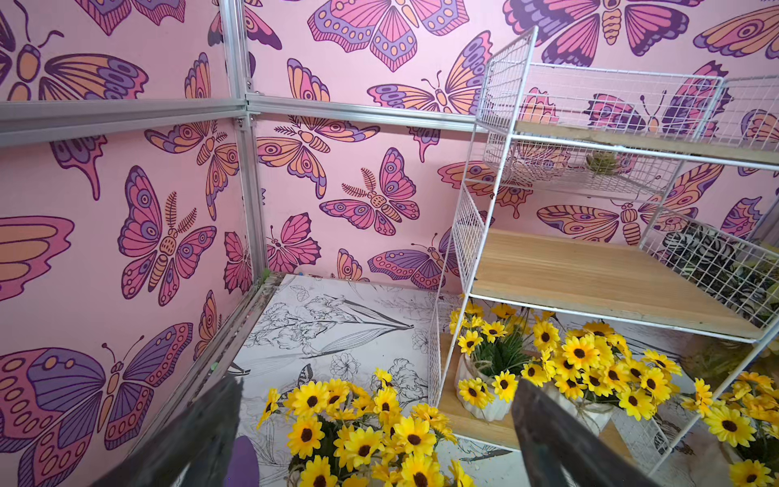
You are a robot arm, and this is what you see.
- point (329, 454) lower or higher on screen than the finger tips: lower
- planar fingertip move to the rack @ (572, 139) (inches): right 7, up 2
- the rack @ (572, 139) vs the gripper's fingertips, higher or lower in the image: higher
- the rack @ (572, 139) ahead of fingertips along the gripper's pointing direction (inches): 7
